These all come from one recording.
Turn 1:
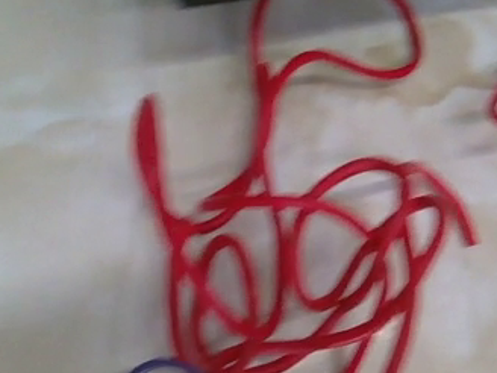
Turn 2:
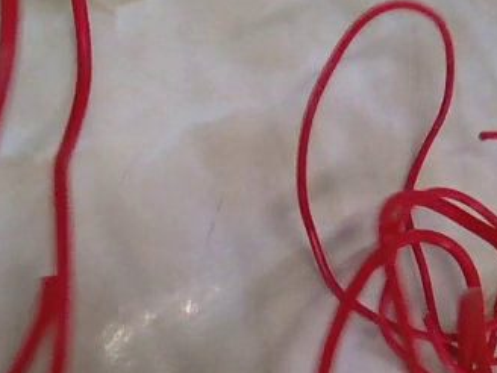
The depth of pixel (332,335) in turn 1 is 12.4 centimeters.
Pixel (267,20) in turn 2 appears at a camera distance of 13.6 centimeters.
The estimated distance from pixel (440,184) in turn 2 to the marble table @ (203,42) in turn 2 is 6.2 centimeters.
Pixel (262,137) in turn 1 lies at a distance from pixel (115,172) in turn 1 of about 3.5 centimeters.
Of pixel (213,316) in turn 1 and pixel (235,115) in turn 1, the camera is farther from pixel (235,115) in turn 1.
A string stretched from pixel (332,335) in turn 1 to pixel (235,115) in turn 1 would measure 5.7 centimeters.
